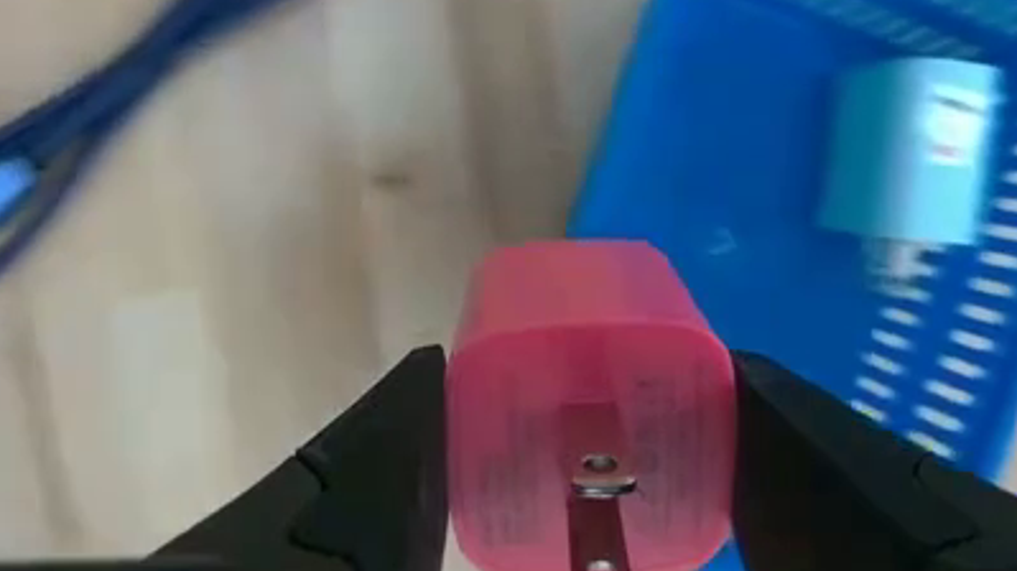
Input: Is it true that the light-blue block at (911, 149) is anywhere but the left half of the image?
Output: Yes
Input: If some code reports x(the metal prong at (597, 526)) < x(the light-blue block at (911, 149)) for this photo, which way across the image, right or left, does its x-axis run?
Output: Right
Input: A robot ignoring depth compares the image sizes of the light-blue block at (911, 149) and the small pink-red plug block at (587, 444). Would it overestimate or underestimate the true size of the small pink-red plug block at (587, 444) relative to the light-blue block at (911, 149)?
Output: Overestimate
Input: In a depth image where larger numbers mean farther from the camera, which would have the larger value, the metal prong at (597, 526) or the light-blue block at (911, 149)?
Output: The light-blue block
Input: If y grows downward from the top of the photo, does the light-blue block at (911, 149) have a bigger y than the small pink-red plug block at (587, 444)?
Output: No
